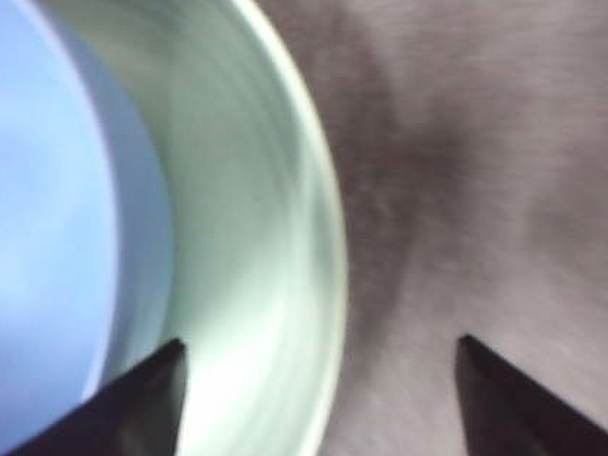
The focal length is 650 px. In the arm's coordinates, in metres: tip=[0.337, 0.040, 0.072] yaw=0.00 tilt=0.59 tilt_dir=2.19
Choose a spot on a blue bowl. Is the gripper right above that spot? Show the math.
Blue bowl: pixel (9, 254)
Where the gripper would land: (382, 336)
Error right in the image ≈ -0.113 m
Error up in the image ≈ 0.020 m
Image right, in the arm's axes = (cos(yaw), sin(yaw)) = (cos(0.00), sin(0.00)) = (1.000, 0.000)
Image up, in the arm's axes = (-sin(yaw), cos(yaw)) = (0.000, 1.000)
Move = error right × image right + error up × image up = -0.113 × (1.000, 0.000) + 0.020 × (0.000, 1.000) = (-0.113, 0.020) m
New position = tip + move = (0.337, 0.040) + (-0.113, 0.020) = (0.224, 0.060) m
Distance to move = √((-0.113)² + 0.020²) = 0.115 m
Lined up (within 0.02 m)? 0.115 ≥ 0.02, so no
